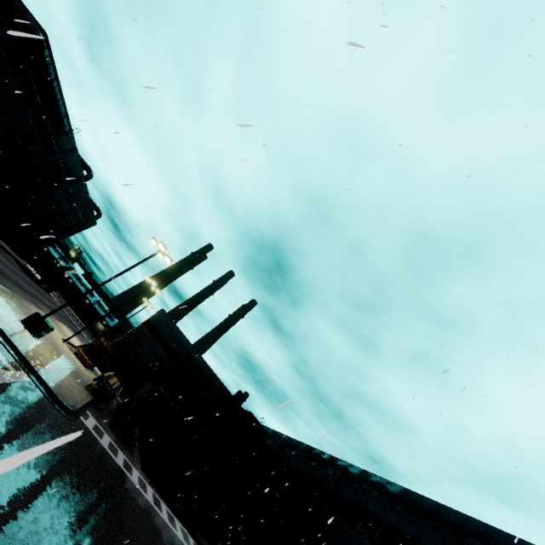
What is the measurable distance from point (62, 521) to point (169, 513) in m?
13.2

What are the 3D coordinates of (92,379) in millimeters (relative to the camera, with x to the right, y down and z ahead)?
(-17112, 10154, 25891)

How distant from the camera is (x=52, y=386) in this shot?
44.9 ft

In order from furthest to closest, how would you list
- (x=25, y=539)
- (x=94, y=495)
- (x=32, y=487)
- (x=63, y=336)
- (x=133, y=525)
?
(x=63, y=336) → (x=133, y=525) → (x=94, y=495) → (x=32, y=487) → (x=25, y=539)

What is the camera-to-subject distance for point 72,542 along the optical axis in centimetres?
706

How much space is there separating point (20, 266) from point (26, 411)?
4954 cm

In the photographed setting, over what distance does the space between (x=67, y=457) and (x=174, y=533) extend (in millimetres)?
9425

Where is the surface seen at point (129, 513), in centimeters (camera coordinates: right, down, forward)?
(-610, 1027, 1159)

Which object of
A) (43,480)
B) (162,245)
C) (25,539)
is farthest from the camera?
(162,245)

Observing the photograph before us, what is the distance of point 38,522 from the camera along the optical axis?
6.50 m

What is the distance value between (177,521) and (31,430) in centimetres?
1366

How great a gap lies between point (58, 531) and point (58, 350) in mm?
18586

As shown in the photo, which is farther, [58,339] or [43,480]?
[58,339]

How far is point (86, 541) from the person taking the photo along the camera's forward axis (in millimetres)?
7621

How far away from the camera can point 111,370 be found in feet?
119

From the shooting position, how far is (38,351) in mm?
16125

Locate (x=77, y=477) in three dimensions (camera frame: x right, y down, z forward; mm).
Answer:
(-7049, 7386, 9828)

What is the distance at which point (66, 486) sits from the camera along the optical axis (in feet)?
28.8

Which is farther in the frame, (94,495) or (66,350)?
(66,350)

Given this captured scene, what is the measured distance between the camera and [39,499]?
713 cm

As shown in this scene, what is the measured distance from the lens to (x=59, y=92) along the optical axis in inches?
1204

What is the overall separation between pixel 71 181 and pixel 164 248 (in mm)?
34371

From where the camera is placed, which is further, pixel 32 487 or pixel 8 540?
pixel 32 487
